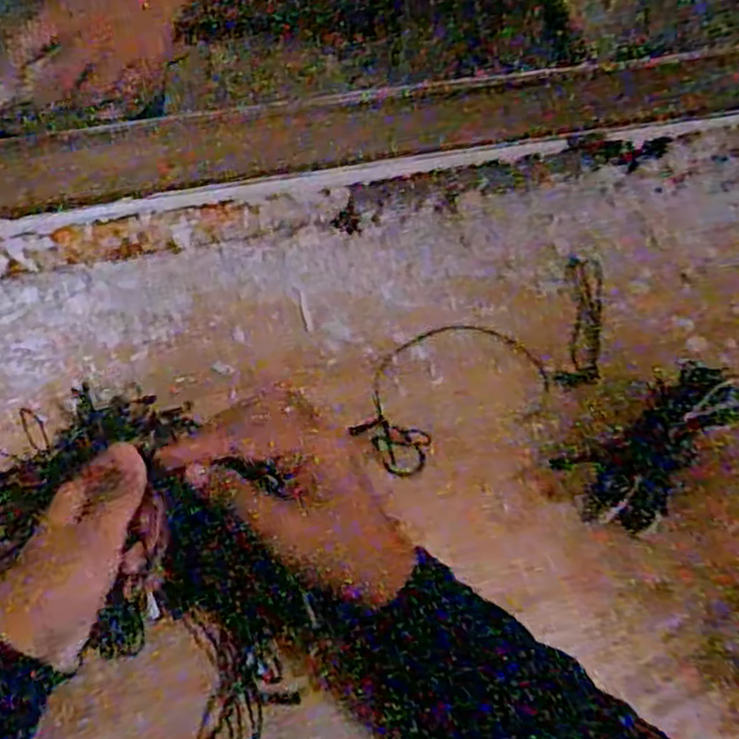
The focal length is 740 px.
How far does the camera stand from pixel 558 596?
50.0 cm

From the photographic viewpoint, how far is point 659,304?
2.187 feet

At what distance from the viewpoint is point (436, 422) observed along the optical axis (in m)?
0.555

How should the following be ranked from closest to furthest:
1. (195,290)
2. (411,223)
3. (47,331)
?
(47,331), (195,290), (411,223)

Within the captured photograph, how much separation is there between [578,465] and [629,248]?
10.21 inches

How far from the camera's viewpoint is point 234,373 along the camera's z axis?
0.554m

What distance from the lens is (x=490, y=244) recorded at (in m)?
0.709

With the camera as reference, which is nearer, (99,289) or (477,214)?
(99,289)

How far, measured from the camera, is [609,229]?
2.409ft

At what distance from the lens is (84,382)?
52.0 centimetres

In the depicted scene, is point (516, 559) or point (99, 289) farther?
point (99, 289)

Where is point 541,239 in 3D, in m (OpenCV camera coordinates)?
(0.158, -0.124, 0.720)

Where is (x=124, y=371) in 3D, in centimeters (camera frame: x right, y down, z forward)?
(-18.2, 0.2, 53.5)

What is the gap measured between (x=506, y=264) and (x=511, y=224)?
0.053m

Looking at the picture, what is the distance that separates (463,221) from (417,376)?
0.670ft

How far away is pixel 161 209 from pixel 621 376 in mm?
388

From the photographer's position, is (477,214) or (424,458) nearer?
(424,458)

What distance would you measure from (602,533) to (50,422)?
376mm

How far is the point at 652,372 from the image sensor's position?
0.604 metres

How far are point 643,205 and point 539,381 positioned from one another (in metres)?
0.278

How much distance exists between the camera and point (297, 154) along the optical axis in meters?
0.630

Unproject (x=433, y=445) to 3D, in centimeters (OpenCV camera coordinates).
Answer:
(4.3, 5.2, 54.3)

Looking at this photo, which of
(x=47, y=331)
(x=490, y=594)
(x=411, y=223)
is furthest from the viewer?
(x=411, y=223)
